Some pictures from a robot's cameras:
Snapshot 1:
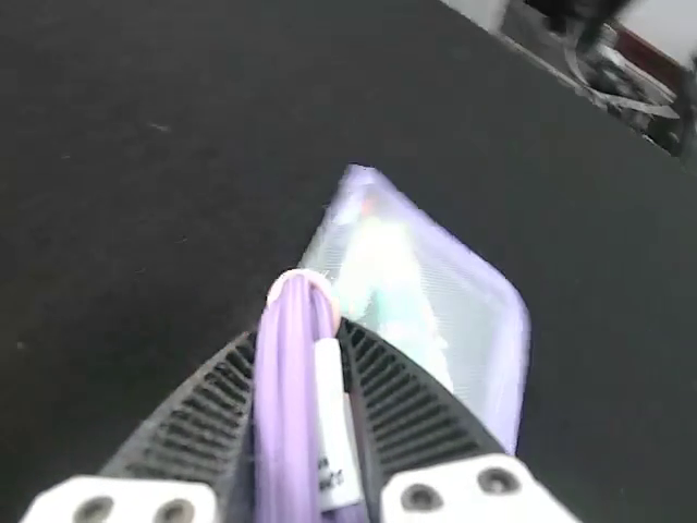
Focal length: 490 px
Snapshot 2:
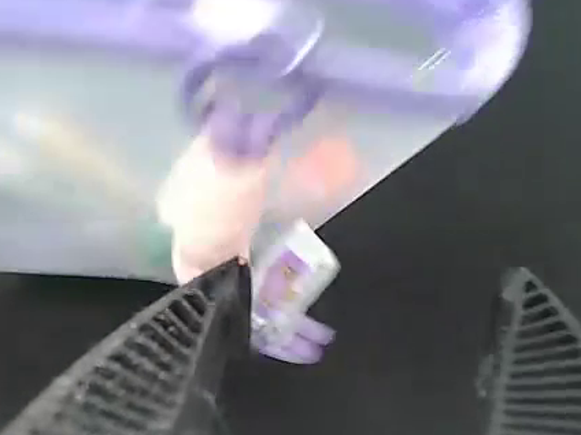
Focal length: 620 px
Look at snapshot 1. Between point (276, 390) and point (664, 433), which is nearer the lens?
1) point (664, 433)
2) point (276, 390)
2) point (276, 390)

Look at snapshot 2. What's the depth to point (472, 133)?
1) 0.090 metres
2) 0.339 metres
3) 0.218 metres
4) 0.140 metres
2) 0.339 metres

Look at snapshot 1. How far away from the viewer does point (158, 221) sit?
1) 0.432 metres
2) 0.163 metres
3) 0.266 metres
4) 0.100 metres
3) 0.266 metres

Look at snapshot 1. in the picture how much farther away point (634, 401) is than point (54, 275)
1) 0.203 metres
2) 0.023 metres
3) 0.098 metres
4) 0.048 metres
4) 0.048 metres

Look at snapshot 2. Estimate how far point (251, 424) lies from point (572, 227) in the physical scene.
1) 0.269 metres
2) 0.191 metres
2) 0.191 metres

